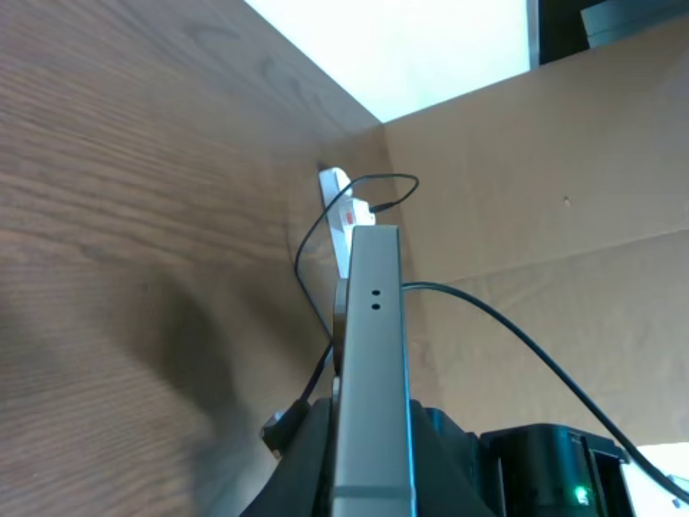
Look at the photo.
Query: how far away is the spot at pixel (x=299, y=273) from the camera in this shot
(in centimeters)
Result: I'd estimate 59.0 cm.
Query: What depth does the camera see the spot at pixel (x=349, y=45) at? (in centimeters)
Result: The spot at pixel (x=349, y=45) sits about 78.4 cm away.
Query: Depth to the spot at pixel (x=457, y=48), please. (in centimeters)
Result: I'd say 85.9 cm.
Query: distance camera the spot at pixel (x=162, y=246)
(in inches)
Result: Close to 15.4 in.
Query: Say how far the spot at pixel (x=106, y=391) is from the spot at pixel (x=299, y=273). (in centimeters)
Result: I get 30.0 cm.
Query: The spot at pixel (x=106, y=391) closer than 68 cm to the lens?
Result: Yes.
